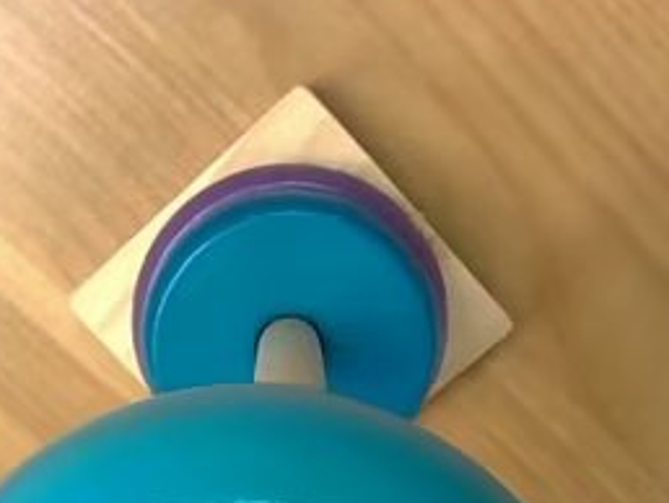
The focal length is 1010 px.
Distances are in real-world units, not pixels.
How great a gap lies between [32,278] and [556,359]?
5.85 inches

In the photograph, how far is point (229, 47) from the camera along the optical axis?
0.890 ft

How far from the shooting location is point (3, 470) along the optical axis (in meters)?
0.283

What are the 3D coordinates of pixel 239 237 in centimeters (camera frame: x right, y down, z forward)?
(-2.1, -0.3, 21.9)

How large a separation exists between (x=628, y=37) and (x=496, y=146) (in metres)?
0.043

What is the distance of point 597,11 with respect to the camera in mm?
276

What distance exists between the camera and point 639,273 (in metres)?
0.287

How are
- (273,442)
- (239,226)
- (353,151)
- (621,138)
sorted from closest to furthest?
(273,442) < (239,226) < (353,151) < (621,138)

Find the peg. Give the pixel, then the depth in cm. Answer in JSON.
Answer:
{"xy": [294, 353], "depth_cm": 20.3}

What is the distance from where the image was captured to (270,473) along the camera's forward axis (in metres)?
0.074

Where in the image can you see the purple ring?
(289, 177)

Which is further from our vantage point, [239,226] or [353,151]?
[353,151]

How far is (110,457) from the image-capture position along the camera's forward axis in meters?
0.076

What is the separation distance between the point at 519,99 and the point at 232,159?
0.080 m

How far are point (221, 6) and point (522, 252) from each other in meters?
0.105

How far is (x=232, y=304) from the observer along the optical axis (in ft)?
0.727

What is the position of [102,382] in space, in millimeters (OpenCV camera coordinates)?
(-66, 37, 281)

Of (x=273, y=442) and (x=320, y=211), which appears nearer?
(x=273, y=442)

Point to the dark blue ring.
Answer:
[258, 268]

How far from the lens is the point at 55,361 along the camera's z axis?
11.01 inches
